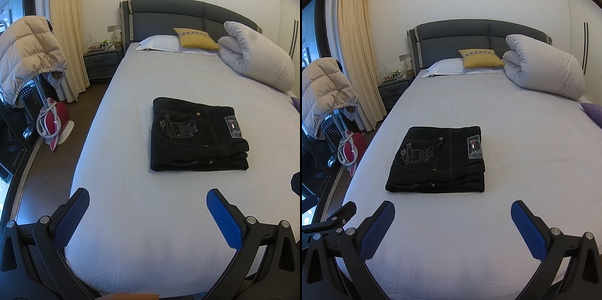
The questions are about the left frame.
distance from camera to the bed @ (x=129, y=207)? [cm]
Around 23.8 centimetres.
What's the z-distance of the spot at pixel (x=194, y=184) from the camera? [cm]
Around 26.8 centimetres.
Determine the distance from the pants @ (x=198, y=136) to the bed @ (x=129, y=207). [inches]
Around 8.8 inches.
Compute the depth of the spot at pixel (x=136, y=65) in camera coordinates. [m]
Around 0.716 metres.
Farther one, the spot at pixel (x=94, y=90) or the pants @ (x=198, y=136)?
The spot at pixel (x=94, y=90).
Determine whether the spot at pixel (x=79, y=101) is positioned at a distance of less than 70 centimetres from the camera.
No.
